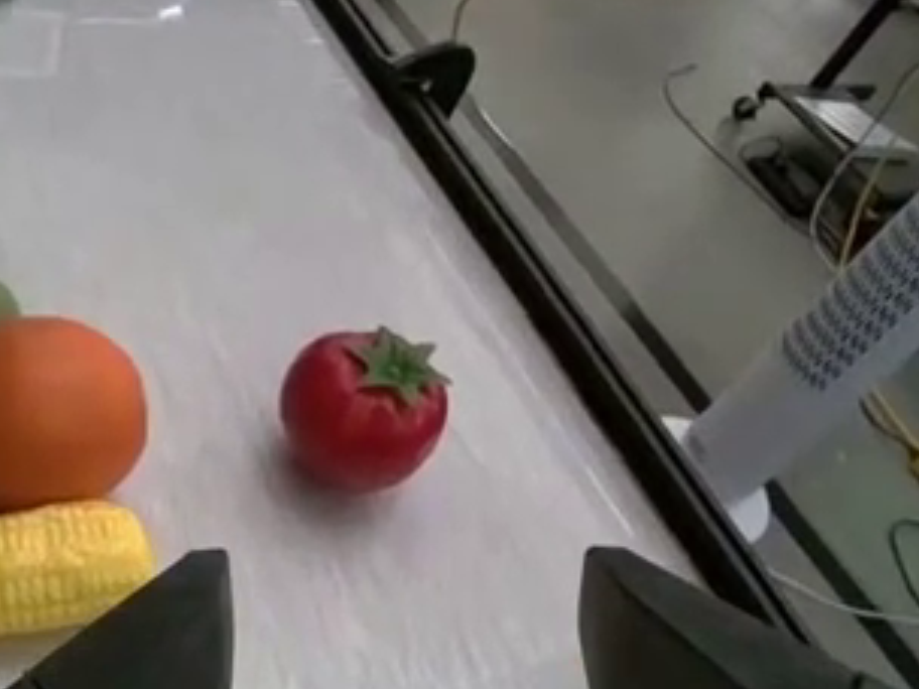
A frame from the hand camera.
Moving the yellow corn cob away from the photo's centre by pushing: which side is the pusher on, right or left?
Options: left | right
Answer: right
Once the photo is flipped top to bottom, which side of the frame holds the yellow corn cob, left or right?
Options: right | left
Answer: left
